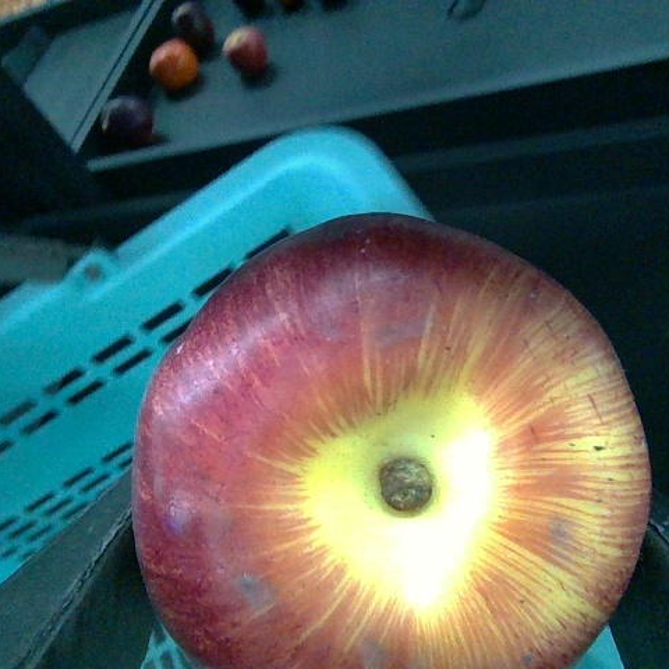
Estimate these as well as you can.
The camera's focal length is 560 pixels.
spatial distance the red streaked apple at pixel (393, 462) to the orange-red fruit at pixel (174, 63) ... 42 in
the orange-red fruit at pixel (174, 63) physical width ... 3 in
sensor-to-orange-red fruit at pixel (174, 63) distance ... 38 in
